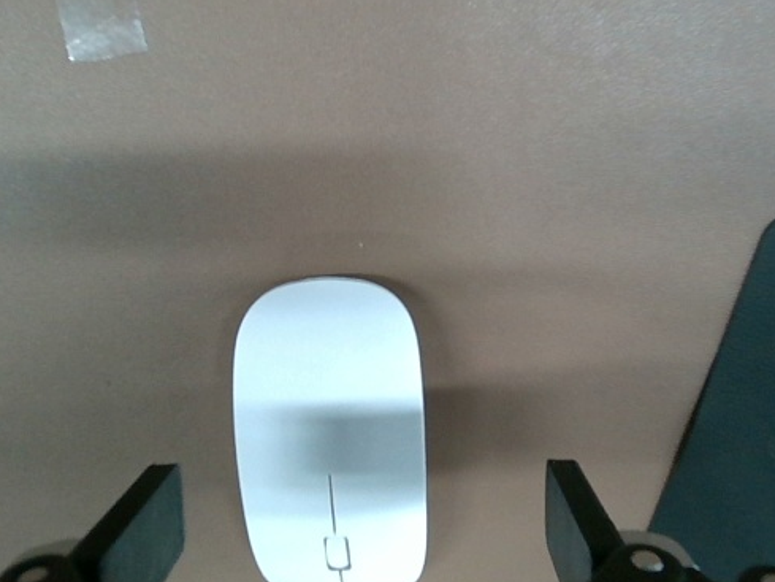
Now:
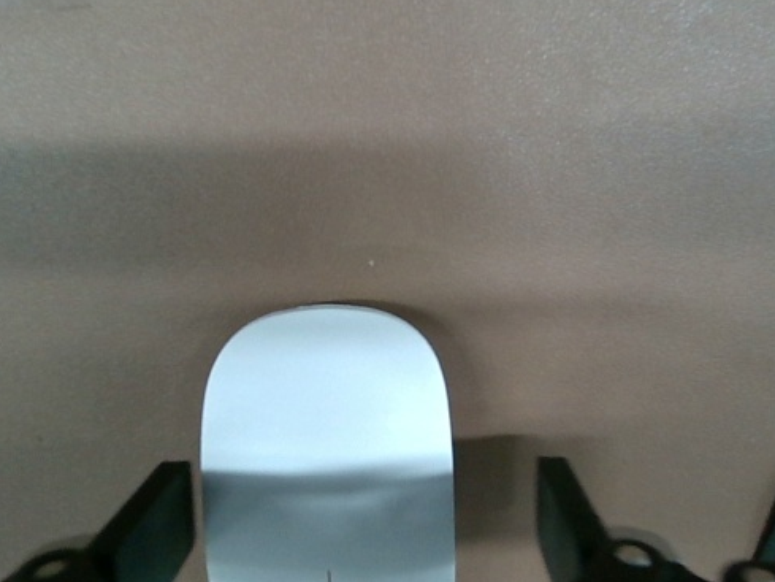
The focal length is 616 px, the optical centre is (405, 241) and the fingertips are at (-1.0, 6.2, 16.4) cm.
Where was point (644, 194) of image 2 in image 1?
[571, 189]
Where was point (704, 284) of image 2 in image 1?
[621, 260]
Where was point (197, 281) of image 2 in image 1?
[227, 260]
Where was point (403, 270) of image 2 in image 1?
[385, 250]
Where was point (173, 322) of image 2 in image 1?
[209, 292]
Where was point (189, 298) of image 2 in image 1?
[221, 273]
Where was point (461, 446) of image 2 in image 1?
[431, 394]
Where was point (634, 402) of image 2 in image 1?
[569, 354]
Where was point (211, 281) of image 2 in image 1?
[238, 260]
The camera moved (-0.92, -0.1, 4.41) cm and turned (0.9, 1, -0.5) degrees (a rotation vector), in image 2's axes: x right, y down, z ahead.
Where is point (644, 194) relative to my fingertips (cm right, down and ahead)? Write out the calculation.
Same point in image 1: (571, 189)
Lens distortion: small
Without the rotation = (571, 189) rotated by (-0.9, -1, 0.5) degrees = (560, 200)
Disparity in x = 560 - 644 = -84 px
Pixels from centre = 560 - 405 = 155 px
Depth = (focal length · move right - pixels from centre · move ahead) / disparity = (616 · (-0.92) - 155 · 4.41) / (-84) = (-566.72 - 683.55) / (-84) = -1250.27 / (-84) = 14.9 cm
Right of the camera = (x - centre x) · depth / focal length = (644 - 405) · 14.9 / 616 = 5.8 cm
Down from the camera = (y - centre y) · depth / focal length = (194 - 241) · 14.9 / 616 = -1.1 cm
From the fingertips = (right, down, depth) - fingertips = (5.8, -1.1, 14.9) - (-1.0, 6.2, 16.4) = (6.8, -7.3, -1.5) cm
Would the fingertips close on that exact spot? no
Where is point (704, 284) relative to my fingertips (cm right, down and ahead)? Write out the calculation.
Same point in image 1: (621, 260)
Lens distortion: small
Without the rotation = (621, 260) rotated by (-0.9, -1, 0.5) degrees = (609, 271)
Disparity in x = 609 - 704 = -95 px
Pixels from centre = 609 - 405 = 204 px
Depth = (focal length · move right - pixels from centre · move ahead) / disparity = (616 · (-0.92) - 204 · 4.41) / (-95) = (-566.72 - 899.64) / (-95) = -1466.36 / (-95) = 15.4 cm
Right of the camera = (x - centre x) · depth / focal length = (704 - 405) · 15.4 / 616 = 7.5 cm
Down from the camera = (y - centre y) · depth / focal length = (284 - 241) · 15.4 / 616 = 1.1 cm
From the fingertips = (right, down, depth) - fingertips = (7.5, 1.1, 15.4) - (-1.0, 6.2, 16.4) = (8.5, -5.1, -1.0) cm
Would the fingertips close on that exact spot? no
